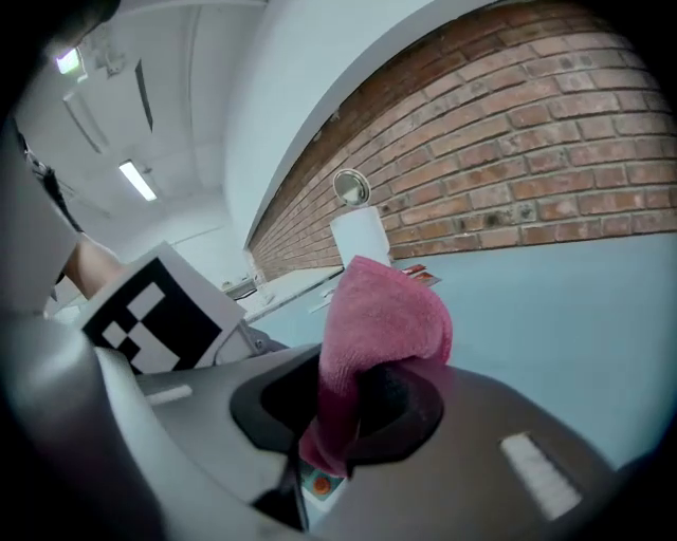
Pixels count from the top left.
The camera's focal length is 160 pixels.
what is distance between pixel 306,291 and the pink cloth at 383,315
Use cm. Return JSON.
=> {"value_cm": 68.7}
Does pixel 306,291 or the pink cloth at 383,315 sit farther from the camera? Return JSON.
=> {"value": "pixel 306,291"}
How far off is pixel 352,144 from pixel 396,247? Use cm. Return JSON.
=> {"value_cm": 44.9}
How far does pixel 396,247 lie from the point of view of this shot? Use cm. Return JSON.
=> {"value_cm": 59.7}
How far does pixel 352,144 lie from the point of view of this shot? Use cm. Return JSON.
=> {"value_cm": 54.6}
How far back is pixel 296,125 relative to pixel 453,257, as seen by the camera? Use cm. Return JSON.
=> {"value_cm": 12.2}
